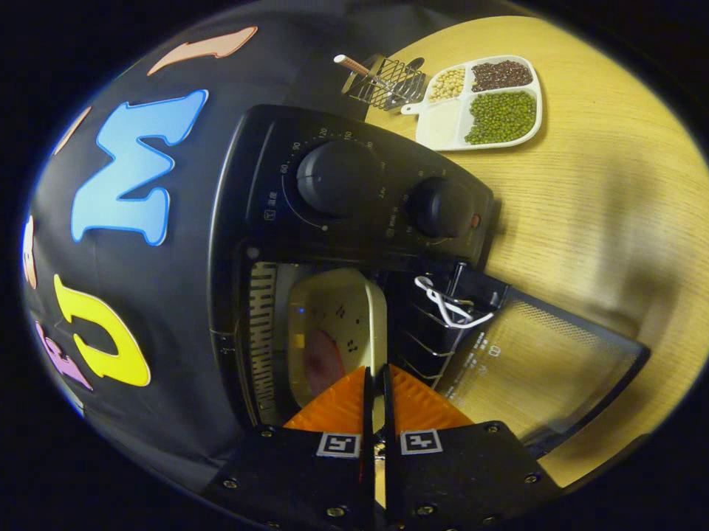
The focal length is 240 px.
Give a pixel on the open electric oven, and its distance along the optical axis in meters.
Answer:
(348, 192), 0.098 meters

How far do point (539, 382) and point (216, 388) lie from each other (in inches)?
27.34

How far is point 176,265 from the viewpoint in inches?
15.04

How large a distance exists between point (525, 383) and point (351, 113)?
1.851 ft

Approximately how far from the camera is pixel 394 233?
12.3 centimetres

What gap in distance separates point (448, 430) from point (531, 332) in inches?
5.08

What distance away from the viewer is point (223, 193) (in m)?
0.08

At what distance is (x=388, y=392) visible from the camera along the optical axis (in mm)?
100

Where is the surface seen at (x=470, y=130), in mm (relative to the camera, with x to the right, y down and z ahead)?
(115, -160, 185)

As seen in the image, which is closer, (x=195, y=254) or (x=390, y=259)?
(x=390, y=259)

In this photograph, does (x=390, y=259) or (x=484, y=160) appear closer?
(x=390, y=259)

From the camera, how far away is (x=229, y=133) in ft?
1.10

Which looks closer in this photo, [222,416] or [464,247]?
[464,247]

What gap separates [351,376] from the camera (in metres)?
0.12

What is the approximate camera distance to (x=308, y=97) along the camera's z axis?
0.36 m

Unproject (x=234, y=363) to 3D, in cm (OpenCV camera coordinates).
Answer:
(-6.5, 5.8, 10.4)

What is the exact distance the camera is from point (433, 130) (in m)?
0.23

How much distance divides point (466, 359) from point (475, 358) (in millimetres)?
10

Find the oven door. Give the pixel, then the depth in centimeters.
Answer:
(548,361), 11.7 centimeters
